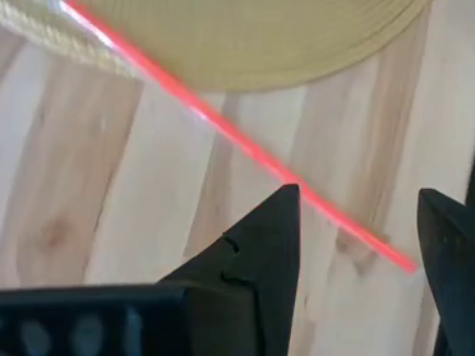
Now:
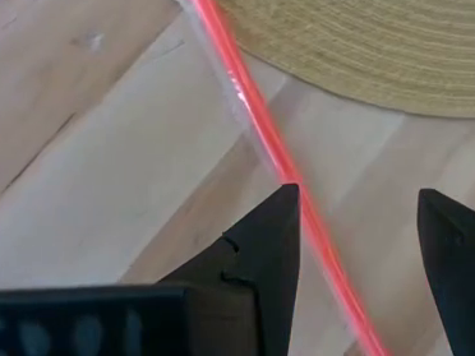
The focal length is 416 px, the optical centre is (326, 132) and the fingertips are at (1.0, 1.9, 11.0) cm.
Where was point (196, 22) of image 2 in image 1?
[156, 87]
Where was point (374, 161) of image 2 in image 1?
[300, 120]
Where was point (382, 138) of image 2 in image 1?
[298, 104]
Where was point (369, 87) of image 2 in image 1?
[275, 78]
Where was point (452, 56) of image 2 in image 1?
[317, 36]
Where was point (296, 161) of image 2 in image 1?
[254, 140]
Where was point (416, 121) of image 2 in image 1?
[314, 85]
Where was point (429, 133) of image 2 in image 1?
[325, 89]
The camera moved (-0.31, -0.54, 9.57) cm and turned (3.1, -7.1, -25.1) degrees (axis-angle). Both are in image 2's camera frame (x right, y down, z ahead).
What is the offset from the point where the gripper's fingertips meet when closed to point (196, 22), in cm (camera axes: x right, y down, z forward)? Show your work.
In image 1: (156, 87)
Lens distortion: small
Without the rotation = (156, 87) rotated by (-3.1, 7.1, 25.1) degrees = (241, 56)
Disparity in x = 241 - 196 = 45 px
Pixels from centre = 241 - 326 = -85 px
Depth = (focal length · move right - pixels from centre · move ahead) / disparity = (416 · (-0.31) - (-85) · 9.57) / 45 = (-128.96 - (-813.45)) / 45 = 684.49 / 45 = 15.2 cm
Right of the camera = (x - centre x) · depth / focal length = (196 - 326) · 15.2 / 416 = -4.8 cm
Down from the camera = (y - centre y) · depth / focal length = (22 - 132) · 15.2 / 416 = -4.0 cm
From the fingertips = (right, down, depth) - fingertips = (-4.8, -4.0, 15.2) - (1.0, 1.9, 11.0) = (-5.8, -5.9, 4.2) cm
Would the fingertips close on that exact spot? no
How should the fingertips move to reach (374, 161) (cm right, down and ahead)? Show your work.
In image 1: (300, 120)
Lens distortion: small
Without the rotation = (300, 120) rotated by (-3.1, 7.1, 25.1) degrees = (353, 143)
Disparity in x = 353 - 374 = -21 px
Pixels from centre = 353 - 326 = 27 px
Depth = (focal length · move right - pixels from centre · move ahead) / disparity = (416 · (-0.31) - 27 · 9.57) / (-21) = (-128.96 - 258.39) / (-21) = -387.35 / (-21) = 18.4 cm
Right of the camera = (x - centre x) · depth / focal length = (374 - 326) · 18.4 / 416 = 2.1 cm
Down from the camera = (y - centre y) · depth / focal length = (161 - 132) · 18.4 / 416 = 1.3 cm
From the fingertips = (right, down, depth) - fingertips = (2.1, 1.3, 18.4) - (1.0, 1.9, 11.0) = (1.1, -0.6, 7.4) cm
Would the fingertips close on that exact spot? no
